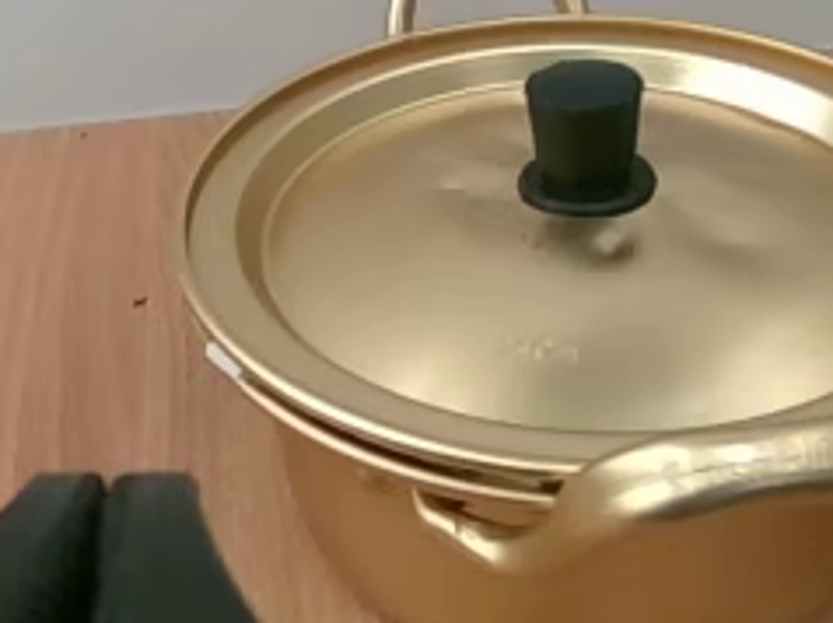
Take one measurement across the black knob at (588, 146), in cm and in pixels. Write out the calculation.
True span ≈ 3.2 cm
Edges: (588, 61), (588, 218)
Span in the image = 218 - 61 = 157 px
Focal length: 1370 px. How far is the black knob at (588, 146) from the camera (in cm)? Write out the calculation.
Distance = focal length · true span / span in the image = 1370 · 3.2 / 157 = 27.9 cm
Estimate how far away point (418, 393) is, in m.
0.24
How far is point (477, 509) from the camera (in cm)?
23.0
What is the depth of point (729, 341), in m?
0.24
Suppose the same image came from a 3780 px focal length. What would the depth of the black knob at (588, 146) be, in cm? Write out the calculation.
Distance = focal length · true span / span in the image = 3780 · 3.2 / 157 = 77.0 cm
